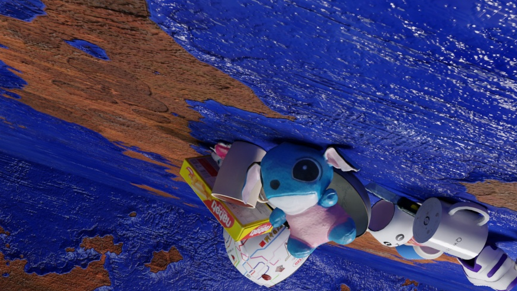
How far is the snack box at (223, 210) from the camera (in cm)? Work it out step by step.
Opposite edges: (187, 158), (262, 234)
Actual span ≈ 20.7 cm
Span in the image = √((262 - 187)² + (234 - 158)²) = 107 px
Focal length ≈ 540 px
Depth = focal length × actual span / span in the image = 540 × 20.7 / 107 = 104.5 cm
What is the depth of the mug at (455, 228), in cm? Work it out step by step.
Opposite edges: (414, 218), (487, 236)
Actual span ≈ 13.0 cm
Span in the image = √((487 - 414)² + (236 - 218)²) = 75 px
Depth = focal length × actual span / span in the image = 540 × 13.0 / 75 = 93.6 cm
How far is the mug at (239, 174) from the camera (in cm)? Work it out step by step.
Opposite edges: (238, 141), (239, 205)
Actual span ≈ 11.4 cm
Span in the image = √((239 - 238)² + (205 - 141)²) = 64 px
Depth = focal length × actual span / span in the image = 540 × 11.4 / 64 = 96.2 cm
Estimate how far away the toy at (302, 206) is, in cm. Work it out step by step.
Opposite edges: (300, 144), (300, 257)
Actual span ≈ 18.0 cm
Span in the image = 257 - 144 = 113 px
Depth = focal length × actual span / span in the image = 540 × 18.0 / 113 = 86.0 cm
